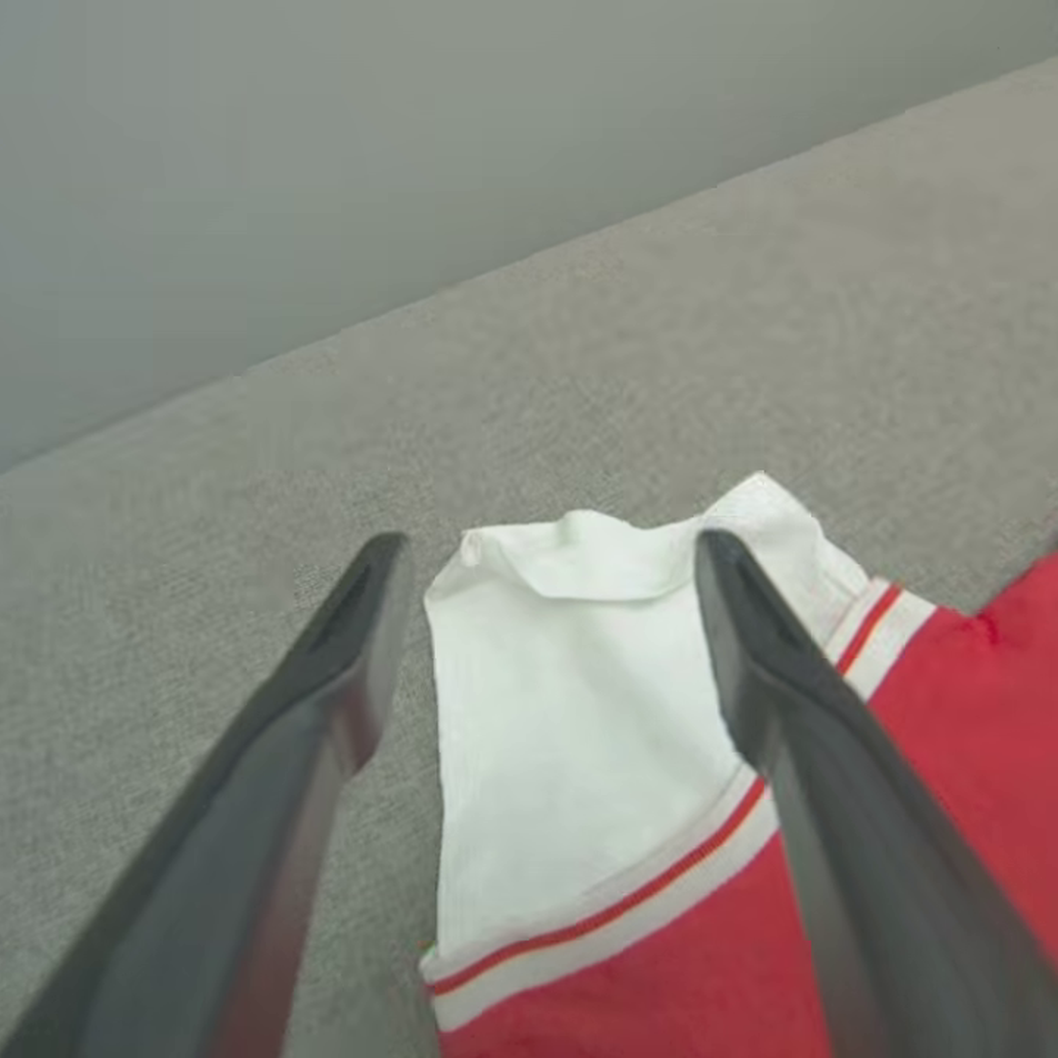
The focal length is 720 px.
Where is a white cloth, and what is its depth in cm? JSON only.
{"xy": [584, 747], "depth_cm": 18.6}
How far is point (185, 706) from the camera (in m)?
0.21
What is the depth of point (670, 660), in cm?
19.0
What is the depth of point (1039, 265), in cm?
29.7
